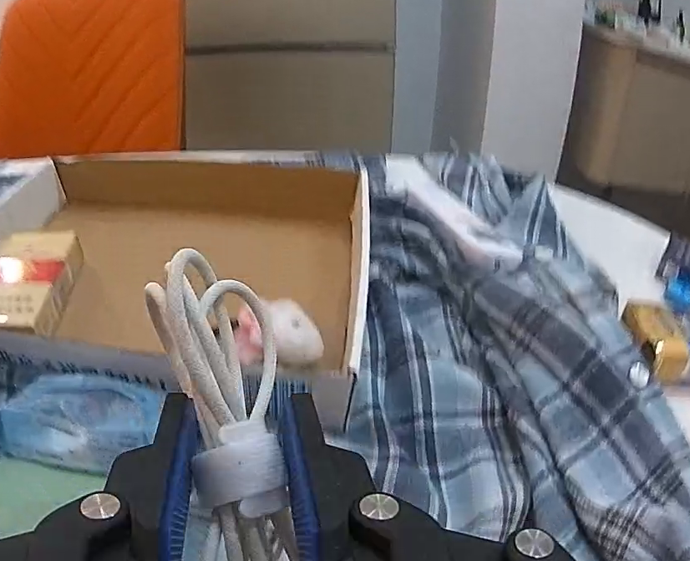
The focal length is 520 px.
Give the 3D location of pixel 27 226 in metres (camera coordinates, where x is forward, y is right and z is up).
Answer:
(0.316, -0.226, 0.039)

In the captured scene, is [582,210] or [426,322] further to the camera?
[582,210]

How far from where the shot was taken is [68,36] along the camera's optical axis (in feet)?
1.89

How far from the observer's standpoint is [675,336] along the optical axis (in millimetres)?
259

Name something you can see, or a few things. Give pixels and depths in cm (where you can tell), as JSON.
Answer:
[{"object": "open cardboard box", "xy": [356, 280], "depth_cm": 26.1}, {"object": "coiled white cable", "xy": [239, 422]}]

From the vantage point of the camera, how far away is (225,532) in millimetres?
96

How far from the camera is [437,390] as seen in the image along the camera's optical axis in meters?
0.24

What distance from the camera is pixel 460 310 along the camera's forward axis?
28.9cm

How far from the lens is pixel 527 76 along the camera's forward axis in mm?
1128

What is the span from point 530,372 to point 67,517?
0.22 meters

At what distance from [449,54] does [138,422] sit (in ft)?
4.90

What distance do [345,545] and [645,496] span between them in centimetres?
17.6

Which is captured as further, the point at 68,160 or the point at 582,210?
the point at 582,210

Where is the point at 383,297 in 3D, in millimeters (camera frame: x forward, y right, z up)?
(294, 22, -9)

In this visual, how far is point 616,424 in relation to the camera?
0.20 meters

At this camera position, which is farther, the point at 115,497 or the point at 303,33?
the point at 303,33

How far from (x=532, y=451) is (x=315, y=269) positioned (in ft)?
0.57

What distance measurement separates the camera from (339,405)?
21.2 centimetres
